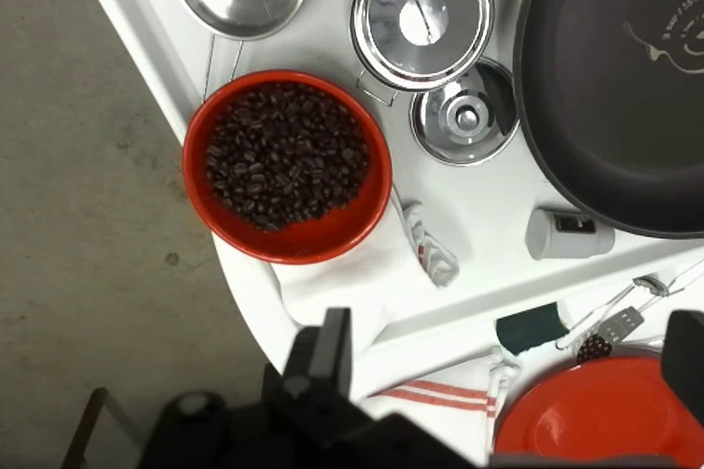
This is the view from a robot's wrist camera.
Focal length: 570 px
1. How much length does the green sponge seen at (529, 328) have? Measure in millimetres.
Roughly 64 mm.
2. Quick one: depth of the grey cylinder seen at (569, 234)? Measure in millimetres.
The camera is 498 mm from the grey cylinder seen at (569, 234).
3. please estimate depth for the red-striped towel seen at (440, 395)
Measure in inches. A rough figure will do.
Looks like 24 in.
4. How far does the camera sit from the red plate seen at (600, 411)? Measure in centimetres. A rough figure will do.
Looks like 64 cm.
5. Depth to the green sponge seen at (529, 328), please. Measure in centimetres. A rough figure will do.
Roughly 57 cm.
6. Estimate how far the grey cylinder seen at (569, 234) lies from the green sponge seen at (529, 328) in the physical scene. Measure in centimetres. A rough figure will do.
Close to 12 cm.
